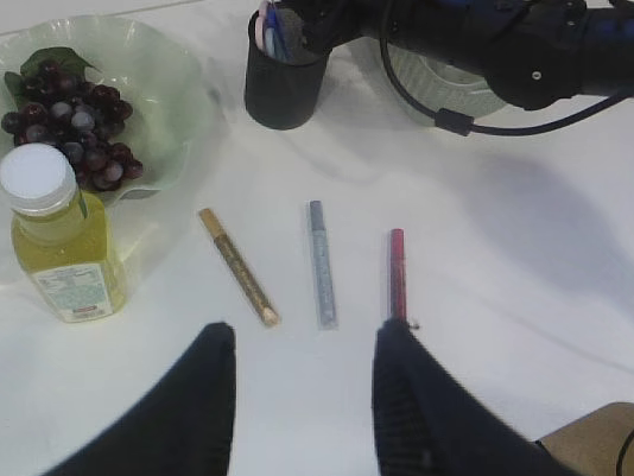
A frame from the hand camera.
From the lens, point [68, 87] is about 0.533 metres away.
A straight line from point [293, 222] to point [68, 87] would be 0.247 metres long.
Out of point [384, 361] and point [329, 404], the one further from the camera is point [329, 404].
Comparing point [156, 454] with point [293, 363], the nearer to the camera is point [156, 454].
